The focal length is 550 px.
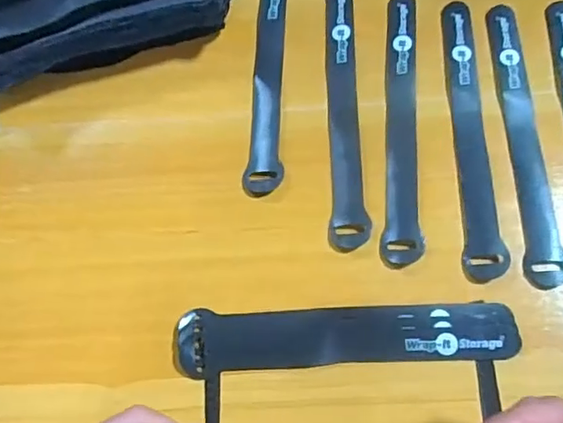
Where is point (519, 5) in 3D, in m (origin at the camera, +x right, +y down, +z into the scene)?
(0.180, -0.155, 0.413)

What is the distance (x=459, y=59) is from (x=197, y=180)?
0.679ft

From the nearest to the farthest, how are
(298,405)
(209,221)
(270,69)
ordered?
(298,405), (209,221), (270,69)

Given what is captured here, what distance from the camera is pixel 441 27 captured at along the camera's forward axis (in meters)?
0.41

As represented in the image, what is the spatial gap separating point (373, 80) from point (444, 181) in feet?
0.30

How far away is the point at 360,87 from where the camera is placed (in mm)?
391

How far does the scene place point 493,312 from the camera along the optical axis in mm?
330

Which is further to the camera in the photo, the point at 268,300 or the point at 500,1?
the point at 500,1

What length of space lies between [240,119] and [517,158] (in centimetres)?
19.2

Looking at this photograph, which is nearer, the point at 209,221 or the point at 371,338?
the point at 371,338

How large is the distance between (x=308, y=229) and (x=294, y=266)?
0.03 meters

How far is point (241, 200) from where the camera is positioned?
1.207ft

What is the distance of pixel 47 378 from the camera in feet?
1.10

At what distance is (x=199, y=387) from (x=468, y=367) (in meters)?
0.16

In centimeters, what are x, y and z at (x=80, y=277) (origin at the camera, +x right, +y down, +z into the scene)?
(-13.1, 4.3, 35.5)

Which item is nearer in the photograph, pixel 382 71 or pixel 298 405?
pixel 298 405

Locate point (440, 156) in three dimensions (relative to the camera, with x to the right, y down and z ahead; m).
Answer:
(0.108, -0.037, 0.369)

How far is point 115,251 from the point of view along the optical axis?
36.3 cm

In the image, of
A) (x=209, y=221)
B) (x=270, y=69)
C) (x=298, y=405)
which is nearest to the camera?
(x=298, y=405)

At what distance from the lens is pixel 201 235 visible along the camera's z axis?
1.190ft

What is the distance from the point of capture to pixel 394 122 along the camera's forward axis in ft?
1.25

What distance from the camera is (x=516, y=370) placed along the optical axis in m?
0.32

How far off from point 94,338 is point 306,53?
0.25 meters
